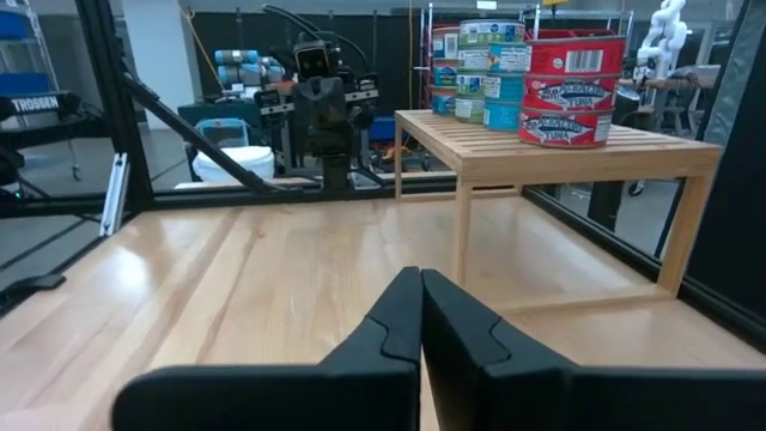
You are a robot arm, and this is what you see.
Before I do anything, I need to know how wide the red-labelled tin at [554, 93] is. I need it in centimetres. Reply in plain English.
Somewhere near 3 cm.
How far off is the red-labelled tin at [554, 93] from whoever took this picture, in centimetres? Reply in plain English.
Around 35 cm.
From where this photo was taken, how far away is the blue-labelled can at [500, 111], in centimetres? Reply in plain English.
Looks like 45 cm.
Taking depth into account, what's the distance between the red-labelled tin at [554, 93] and the blue-labelled can at [500, 111], in centimetres? Reply in plain English.
I'd say 10 cm.
